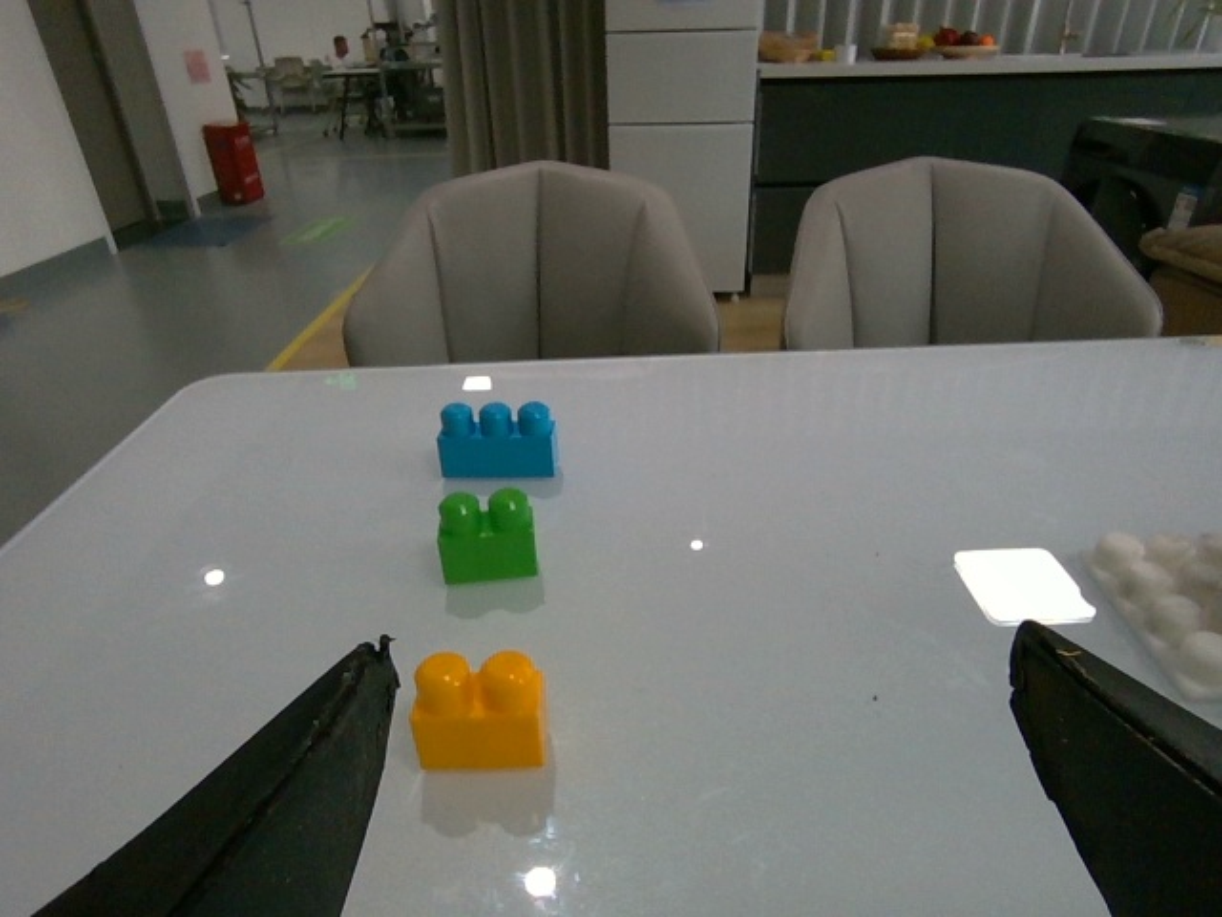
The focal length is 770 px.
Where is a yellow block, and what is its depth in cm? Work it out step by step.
Pixel: (480, 709)
Opposite edges: (411, 711), (545, 711)
Span in pixels = 545 - 411 = 134 px
Actual span ≈ 6.5 cm
Depth = focal length × actual span / span in pixels = 770 × 6.5 / 134 = 37.4 cm
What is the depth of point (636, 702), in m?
0.426
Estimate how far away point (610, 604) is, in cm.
50.2
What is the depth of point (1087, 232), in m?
1.019
